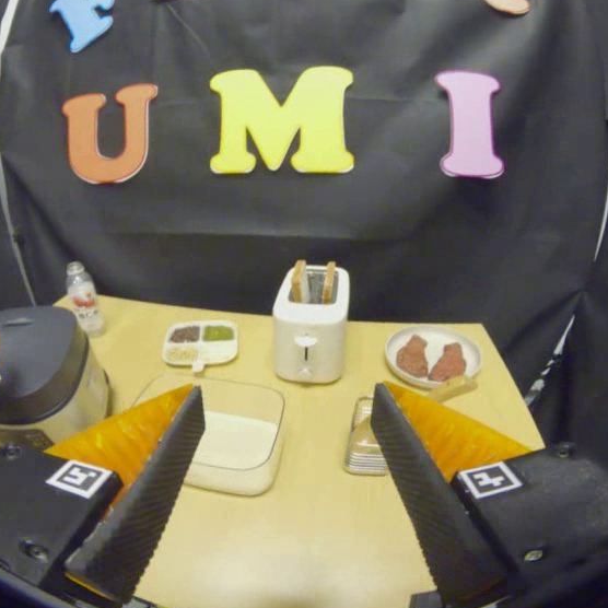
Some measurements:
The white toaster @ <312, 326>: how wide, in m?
About 0.12 m
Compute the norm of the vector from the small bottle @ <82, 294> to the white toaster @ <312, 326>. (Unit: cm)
About 51 cm
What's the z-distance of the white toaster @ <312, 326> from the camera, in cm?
About 57 cm
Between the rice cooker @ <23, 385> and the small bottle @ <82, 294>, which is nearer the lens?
The rice cooker
